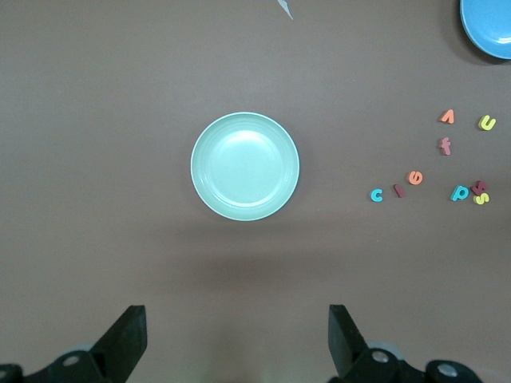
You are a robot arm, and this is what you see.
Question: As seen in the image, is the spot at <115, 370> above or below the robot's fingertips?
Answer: below

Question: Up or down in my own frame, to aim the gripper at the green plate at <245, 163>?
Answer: up

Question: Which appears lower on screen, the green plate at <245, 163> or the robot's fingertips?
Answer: the robot's fingertips

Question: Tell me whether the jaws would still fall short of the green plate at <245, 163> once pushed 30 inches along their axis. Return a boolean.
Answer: false

